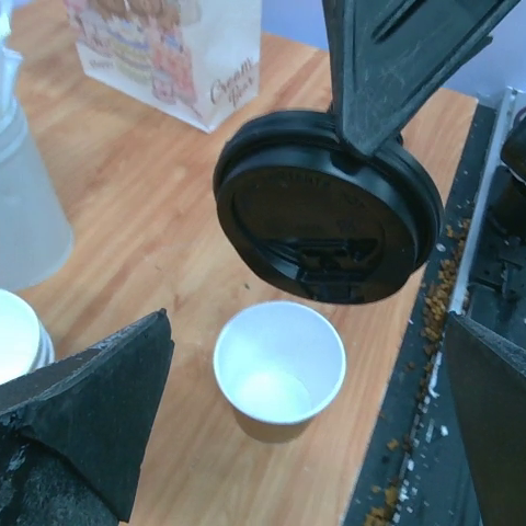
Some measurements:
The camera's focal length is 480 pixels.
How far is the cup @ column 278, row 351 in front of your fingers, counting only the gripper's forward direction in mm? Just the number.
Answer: 105
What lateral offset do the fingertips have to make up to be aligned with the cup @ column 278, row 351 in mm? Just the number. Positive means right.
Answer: -25
